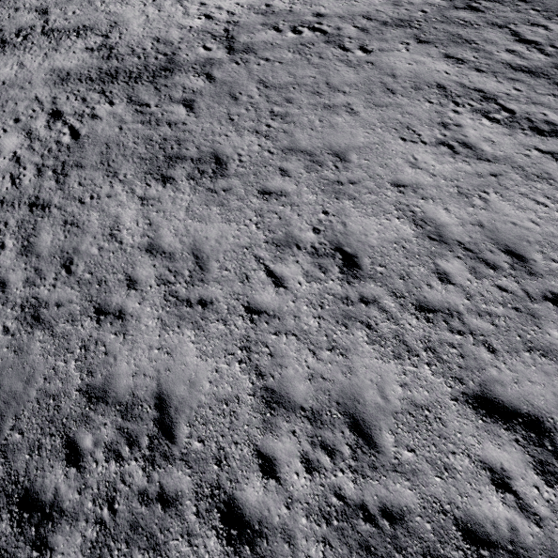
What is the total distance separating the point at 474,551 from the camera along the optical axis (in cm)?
484

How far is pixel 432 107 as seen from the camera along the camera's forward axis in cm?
1068

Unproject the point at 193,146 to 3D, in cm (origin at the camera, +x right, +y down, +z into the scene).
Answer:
(-318, -499, 1124)

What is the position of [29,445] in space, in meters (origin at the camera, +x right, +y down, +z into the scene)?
(-5.37, 3.59, 6.60)

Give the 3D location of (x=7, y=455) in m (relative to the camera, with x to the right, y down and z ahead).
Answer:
(-5.79, 3.76, 6.55)

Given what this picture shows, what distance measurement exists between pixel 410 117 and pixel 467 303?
7.27 meters

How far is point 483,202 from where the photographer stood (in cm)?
838

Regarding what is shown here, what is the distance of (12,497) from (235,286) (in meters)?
6.16

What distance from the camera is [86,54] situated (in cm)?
1637

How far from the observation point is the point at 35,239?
32.2ft

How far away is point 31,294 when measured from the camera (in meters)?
8.69

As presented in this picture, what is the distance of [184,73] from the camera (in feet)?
46.0

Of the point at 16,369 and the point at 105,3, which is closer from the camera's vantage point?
the point at 16,369

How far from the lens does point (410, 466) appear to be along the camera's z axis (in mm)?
5542

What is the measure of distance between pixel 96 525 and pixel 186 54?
60.5 ft

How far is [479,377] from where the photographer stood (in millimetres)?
6134

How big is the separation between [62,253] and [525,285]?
12.8 m

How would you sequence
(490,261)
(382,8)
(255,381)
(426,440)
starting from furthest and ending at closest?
(382,8)
(490,261)
(255,381)
(426,440)

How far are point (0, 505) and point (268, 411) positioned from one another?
18.2ft

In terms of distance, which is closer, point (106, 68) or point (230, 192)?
point (230, 192)

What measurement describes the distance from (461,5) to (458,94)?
7484 mm

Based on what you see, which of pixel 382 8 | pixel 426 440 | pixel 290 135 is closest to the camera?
pixel 426 440
